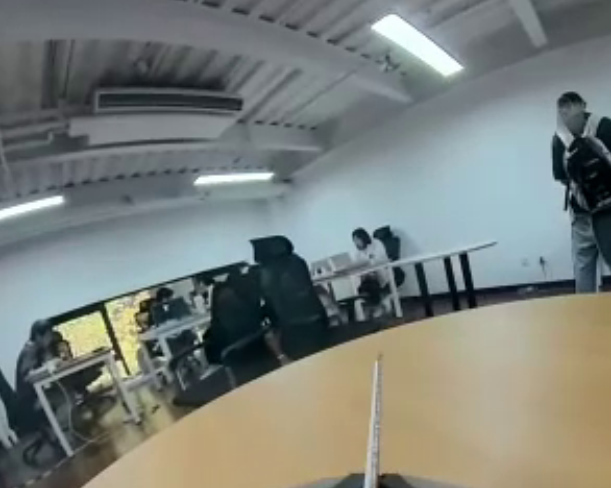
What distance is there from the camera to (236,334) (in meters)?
1.925

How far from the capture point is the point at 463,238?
3728 mm

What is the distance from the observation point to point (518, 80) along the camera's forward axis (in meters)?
2.966

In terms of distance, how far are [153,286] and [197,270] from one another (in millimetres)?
790

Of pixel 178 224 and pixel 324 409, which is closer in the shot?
pixel 324 409

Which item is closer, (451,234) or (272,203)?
(451,234)

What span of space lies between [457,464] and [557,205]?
3747mm

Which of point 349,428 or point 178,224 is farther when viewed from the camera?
point 178,224

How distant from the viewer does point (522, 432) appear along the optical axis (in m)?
0.190

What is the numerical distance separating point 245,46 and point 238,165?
3320mm

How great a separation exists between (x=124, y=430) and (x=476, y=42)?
5.860 meters

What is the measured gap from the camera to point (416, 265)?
8.749 feet

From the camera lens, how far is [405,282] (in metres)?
4.402

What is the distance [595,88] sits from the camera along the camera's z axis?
2.354m

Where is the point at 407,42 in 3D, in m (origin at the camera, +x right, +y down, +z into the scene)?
(0.716, -1.621, 2.295)

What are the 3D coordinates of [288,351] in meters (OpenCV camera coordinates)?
(-0.124, 0.682, 1.965)

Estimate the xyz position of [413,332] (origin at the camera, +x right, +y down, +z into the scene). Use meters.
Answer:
(0.203, 0.164, 0.552)

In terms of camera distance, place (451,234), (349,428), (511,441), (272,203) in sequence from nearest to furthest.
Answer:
1. (511,441)
2. (349,428)
3. (451,234)
4. (272,203)

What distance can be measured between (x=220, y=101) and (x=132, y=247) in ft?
9.831

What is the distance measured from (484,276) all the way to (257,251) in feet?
9.615

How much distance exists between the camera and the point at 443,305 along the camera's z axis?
3.530 meters

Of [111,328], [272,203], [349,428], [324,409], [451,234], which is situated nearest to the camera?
[349,428]

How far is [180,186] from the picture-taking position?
5.247m
